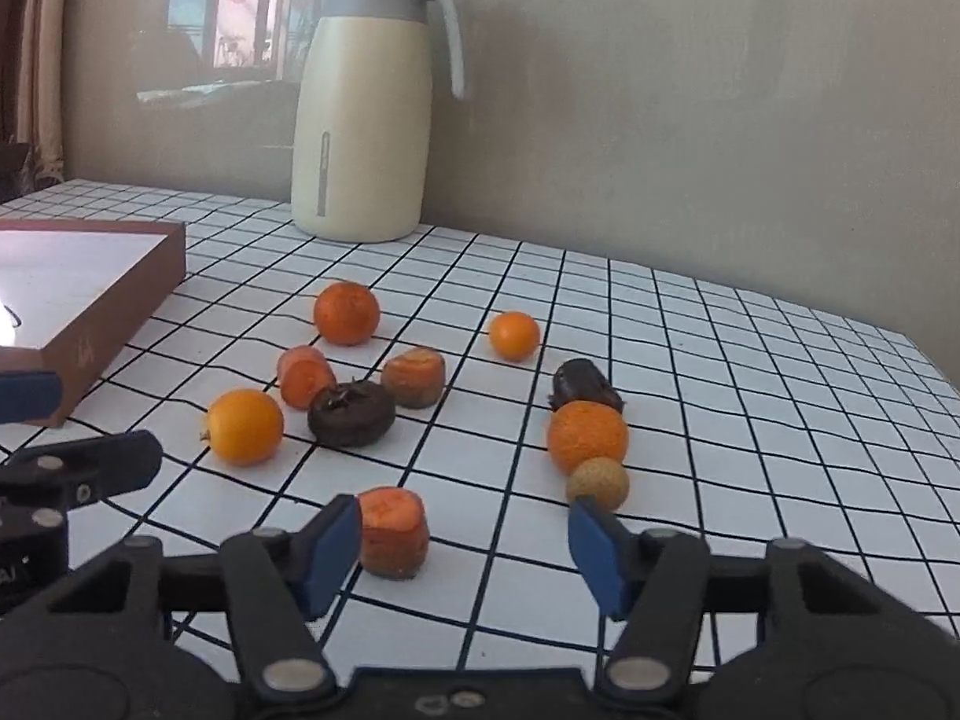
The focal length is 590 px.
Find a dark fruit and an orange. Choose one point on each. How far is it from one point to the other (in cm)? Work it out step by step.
Dark fruit: pixel (354, 415), depth ≈ 26.6 cm
Orange: pixel (586, 429), depth ≈ 26.3 cm
Gap in the image plane ≈ 10.6 cm
Depth gap = 26.6 − 26.3 = 0.3 cm
Straight-line distance = √(gap in the image plane² + depth gap²) = √(10.6² + 0.3²) = 10.6 cm
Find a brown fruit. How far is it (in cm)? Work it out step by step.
Location: (411, 376)
Opposite edges: (380, 377), (445, 377)
Size in pixels = 445 − 380 = 65 px
True size ≈ 3.4 cm
Depth = focal length × true size / size in pixels = 590 × 3.4 / 65 = 30.9 cm
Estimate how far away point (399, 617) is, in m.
0.193
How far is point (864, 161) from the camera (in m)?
0.499
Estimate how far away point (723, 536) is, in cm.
24.7
